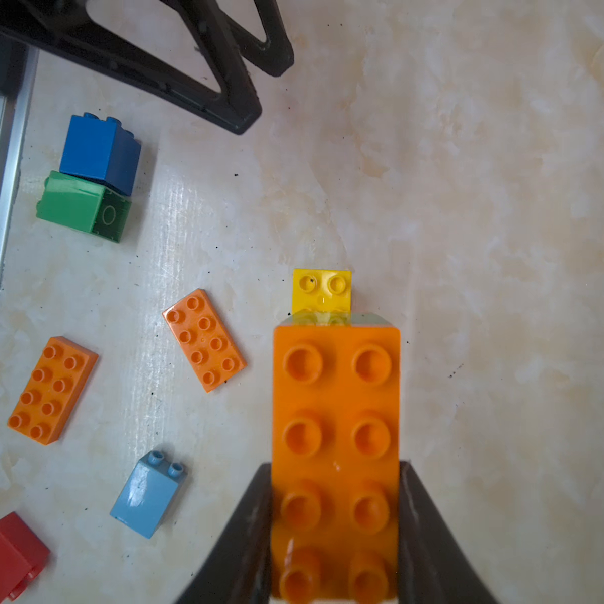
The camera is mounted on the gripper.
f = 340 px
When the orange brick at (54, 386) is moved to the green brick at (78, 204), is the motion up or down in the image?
up

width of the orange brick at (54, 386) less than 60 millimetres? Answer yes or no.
yes

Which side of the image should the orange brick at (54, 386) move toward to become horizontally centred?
right

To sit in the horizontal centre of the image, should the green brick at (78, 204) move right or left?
right

